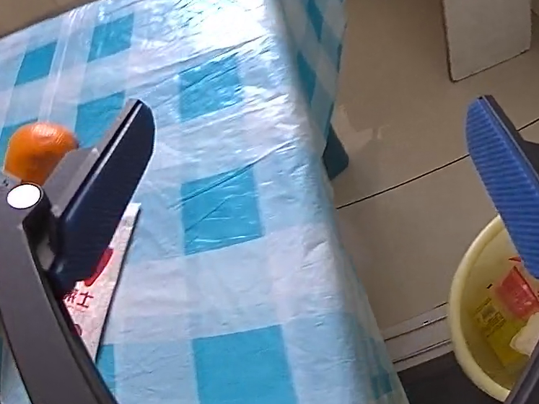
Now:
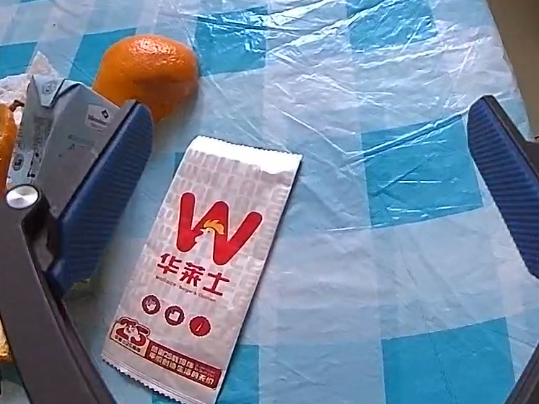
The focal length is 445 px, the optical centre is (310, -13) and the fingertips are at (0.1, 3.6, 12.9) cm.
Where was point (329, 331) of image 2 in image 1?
[155, 332]
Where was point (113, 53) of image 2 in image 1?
[15, 138]
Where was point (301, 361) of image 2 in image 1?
[140, 355]
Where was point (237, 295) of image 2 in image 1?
[98, 307]
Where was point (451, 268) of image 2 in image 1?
[238, 285]
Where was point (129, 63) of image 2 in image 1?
[25, 144]
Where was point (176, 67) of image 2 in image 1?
[55, 145]
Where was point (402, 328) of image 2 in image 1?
[204, 330]
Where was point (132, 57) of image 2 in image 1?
[25, 141]
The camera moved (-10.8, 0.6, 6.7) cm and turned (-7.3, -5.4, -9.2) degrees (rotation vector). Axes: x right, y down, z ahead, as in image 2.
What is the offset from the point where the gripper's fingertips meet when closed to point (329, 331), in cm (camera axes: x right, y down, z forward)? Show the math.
Same point in image 1: (155, 332)
Lens distortion: too large to triangulate
Depth: about 15.5 cm
Right of the camera: about 0.8 cm
Down from the camera: about 15.4 cm
From the fingertips = (right, down, depth) - fingertips = (0.8, 15.4, 15.5) - (0.1, 3.6, 12.9) = (0.7, 11.8, 2.6) cm
Would closing now pinch that exact spot? no
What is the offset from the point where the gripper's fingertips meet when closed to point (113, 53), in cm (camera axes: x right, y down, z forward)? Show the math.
Same point in image 1: (15, 138)
Lens distortion: too large to triangulate
Depth: about 27.0 cm
Right of the camera: about -13.0 cm
Down from the camera: about 4.4 cm
From the fingertips = (right, down, depth) - fingertips = (-13.0, 4.4, 27.0) - (0.1, 3.6, 12.9) = (-13.1, 0.8, 14.1) cm
Would closing now pinch that exact spot? no
